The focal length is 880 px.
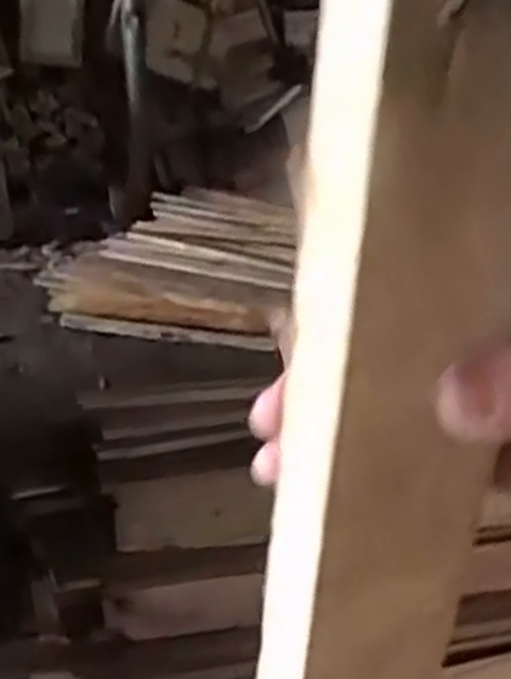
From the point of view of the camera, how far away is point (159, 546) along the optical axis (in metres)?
1.24

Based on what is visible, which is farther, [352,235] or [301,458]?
[301,458]

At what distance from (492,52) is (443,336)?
2.65 inches

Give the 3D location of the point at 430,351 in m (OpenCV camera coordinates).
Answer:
(0.043, 0.003, 0.217)

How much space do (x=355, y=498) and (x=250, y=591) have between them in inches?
44.30

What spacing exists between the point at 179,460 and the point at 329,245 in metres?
1.15

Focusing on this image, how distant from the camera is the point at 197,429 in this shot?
4.513 feet

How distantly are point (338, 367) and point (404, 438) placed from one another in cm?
3.7

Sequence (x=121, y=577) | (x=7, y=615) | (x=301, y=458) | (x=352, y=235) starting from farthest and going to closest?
(x=7, y=615)
(x=121, y=577)
(x=301, y=458)
(x=352, y=235)

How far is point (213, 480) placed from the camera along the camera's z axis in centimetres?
130.5

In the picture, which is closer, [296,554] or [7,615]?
[296,554]

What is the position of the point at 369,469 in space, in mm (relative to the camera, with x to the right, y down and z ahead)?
(29, 33, 220)

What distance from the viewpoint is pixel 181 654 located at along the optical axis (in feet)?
4.07

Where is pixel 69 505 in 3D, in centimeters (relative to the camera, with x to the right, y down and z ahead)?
(-29.1, 26.2, 138.8)

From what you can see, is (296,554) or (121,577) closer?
(296,554)

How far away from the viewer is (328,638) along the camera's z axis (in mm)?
245

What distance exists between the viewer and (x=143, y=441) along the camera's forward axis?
134.1 cm

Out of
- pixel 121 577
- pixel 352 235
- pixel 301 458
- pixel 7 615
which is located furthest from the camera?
pixel 7 615

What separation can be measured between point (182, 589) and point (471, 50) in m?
1.17

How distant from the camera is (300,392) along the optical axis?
0.691 feet

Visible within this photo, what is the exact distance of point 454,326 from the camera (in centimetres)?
21.8

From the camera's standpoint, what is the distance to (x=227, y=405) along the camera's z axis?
1439 millimetres

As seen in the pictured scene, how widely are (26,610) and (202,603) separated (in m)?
0.77
